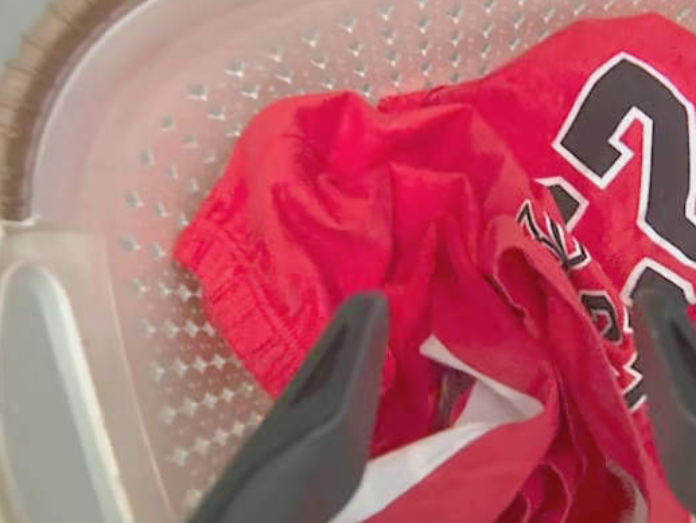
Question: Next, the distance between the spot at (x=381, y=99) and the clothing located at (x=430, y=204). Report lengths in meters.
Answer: My estimate is 0.060 meters.

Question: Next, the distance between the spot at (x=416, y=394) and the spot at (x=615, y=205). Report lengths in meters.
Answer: My estimate is 0.076 meters.

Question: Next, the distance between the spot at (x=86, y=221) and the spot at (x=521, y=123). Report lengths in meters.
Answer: My estimate is 0.123 meters.

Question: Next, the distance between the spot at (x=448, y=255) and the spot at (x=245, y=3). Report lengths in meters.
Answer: My estimate is 0.086 meters.

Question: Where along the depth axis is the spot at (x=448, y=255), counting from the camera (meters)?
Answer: The camera is 0.176 meters from the spot at (x=448, y=255).

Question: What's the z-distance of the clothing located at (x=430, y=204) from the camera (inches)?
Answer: It's 7.2 inches away.

